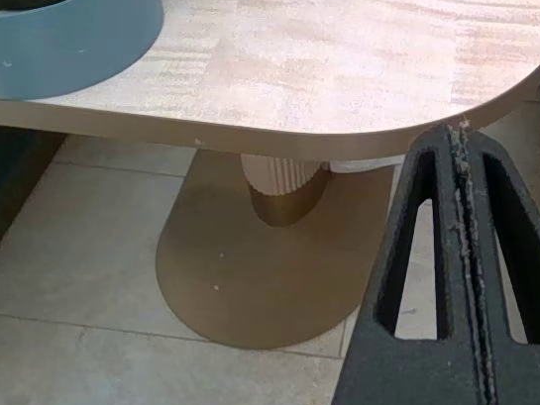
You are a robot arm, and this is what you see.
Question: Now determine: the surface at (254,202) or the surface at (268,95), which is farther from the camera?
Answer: surface at (254,202)

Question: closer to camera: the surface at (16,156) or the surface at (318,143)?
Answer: surface at (318,143)

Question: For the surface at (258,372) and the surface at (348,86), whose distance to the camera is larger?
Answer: surface at (258,372)

